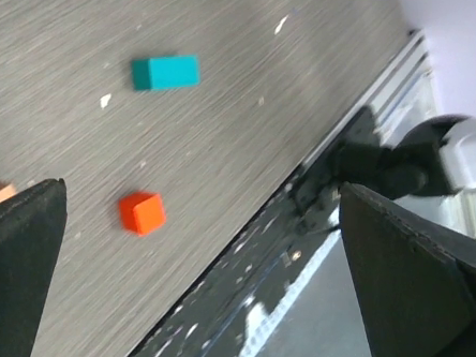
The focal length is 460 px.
If you crop this photo from the top edge downward, is the teal block at (x=163, y=73) the last of the two to be cut away, compared with the orange block at (x=140, y=207)? -> no
Is the left half of the image free of the orange block at (x=140, y=207)? -> no
Should a planner that only sees the right half of the picture be able to grasp the teal block at (x=163, y=73)? -> no
Is nudging the orange block at (x=140, y=207) to the right in the camera frame the way to close the gap between it and the gripper? -> yes
Which side should I shove the teal block at (x=163, y=73) from, left or right, so it slides out of the frame across the closer side edge? -> right
If this photo were turned upside down, which would then appear lower in it: the orange block at (x=140, y=207) or the teal block at (x=163, y=73)? -> the teal block
